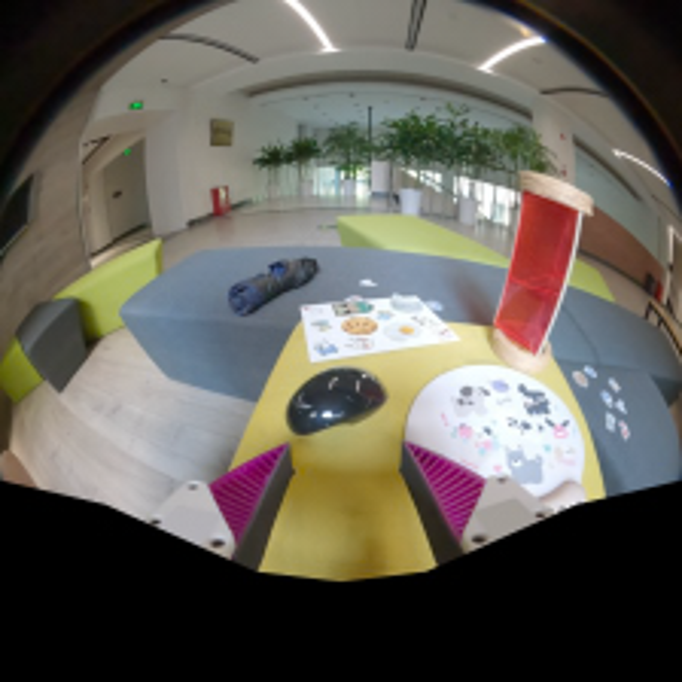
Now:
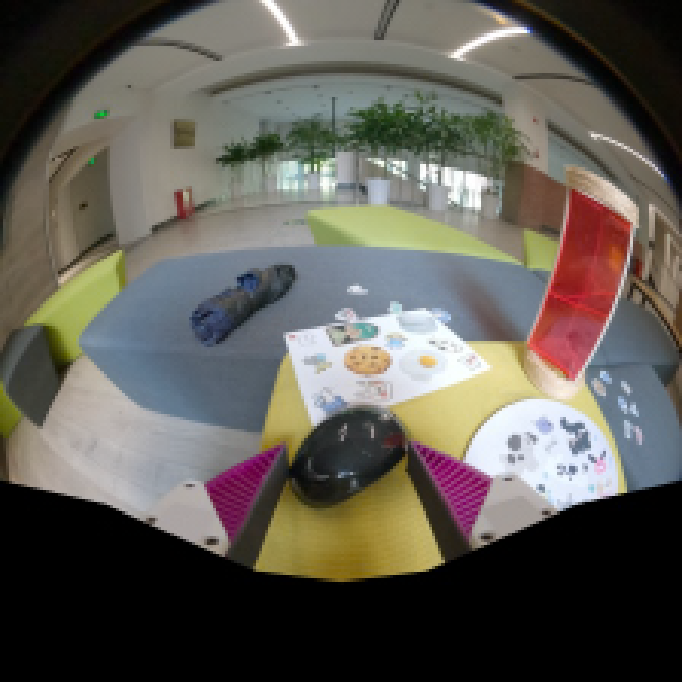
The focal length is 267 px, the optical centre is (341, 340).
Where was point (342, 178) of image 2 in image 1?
[376, 186]
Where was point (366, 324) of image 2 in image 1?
[365, 303]
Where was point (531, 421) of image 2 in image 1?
[487, 380]
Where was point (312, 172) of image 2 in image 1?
[348, 178]
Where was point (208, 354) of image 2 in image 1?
[240, 322]
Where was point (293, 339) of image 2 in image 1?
[307, 310]
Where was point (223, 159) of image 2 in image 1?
[260, 161]
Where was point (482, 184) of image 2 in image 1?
[511, 199]
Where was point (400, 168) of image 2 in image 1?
[434, 180]
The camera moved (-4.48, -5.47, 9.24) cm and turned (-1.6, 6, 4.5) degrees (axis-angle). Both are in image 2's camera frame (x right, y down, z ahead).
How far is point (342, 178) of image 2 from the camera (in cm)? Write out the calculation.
In image 1: (376, 186)
Lens distortion: too large to triangulate
Estimated depth ≈ 420.5 cm
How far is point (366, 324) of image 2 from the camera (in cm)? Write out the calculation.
In image 1: (365, 303)
Lens distortion: small
Without the rotation = (365, 303) rotated by (1.6, -6, -4.5) degrees = (334, 295)
Parallax in x = 334 − 366 = -32 px
Pixels from centre = 334 − 341 = -7 px
Depth = (focal length × move right − pixels from centre × move ahead) / parallax = (267 × (-4.48) − (-7) × 9.24) / (-32) = (-1196.16 − (-64.68)) / (-32) = -1131.48 / (-32) = 35.4 cm
